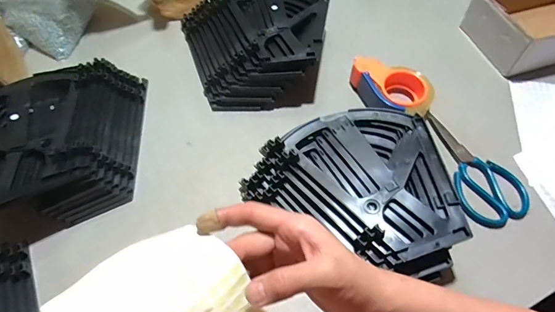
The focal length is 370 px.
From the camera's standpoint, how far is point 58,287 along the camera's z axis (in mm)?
518

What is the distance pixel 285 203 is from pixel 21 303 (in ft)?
1.26

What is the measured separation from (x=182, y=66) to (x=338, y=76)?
31.5cm

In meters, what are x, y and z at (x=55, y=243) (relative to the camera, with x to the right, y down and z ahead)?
(-0.330, 0.131, 0.553)

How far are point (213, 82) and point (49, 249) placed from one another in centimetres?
37.8

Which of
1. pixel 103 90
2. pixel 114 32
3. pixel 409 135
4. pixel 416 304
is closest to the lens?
pixel 416 304

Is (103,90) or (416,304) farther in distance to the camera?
(103,90)

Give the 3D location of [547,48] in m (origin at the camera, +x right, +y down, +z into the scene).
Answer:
(0.467, -0.186, 0.645)

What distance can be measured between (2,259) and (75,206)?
0.366ft

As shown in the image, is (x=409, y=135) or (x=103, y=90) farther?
(x=103, y=90)

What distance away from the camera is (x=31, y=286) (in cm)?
51.9

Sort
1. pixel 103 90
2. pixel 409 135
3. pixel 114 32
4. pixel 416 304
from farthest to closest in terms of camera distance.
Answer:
pixel 114 32 → pixel 103 90 → pixel 409 135 → pixel 416 304

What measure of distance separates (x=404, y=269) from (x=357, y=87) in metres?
0.37

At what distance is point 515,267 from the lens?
62.8 centimetres

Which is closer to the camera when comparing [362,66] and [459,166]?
[459,166]

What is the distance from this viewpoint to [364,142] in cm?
54.6

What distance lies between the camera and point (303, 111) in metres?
0.69

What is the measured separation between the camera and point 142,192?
0.60 metres

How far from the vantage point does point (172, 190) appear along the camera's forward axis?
598 mm

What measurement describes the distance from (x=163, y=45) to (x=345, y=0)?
0.44 meters

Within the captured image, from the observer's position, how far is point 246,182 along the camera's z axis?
0.57m

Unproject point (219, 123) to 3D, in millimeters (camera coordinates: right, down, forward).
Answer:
(-105, -60, 678)

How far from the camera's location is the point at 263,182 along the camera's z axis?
0.57m
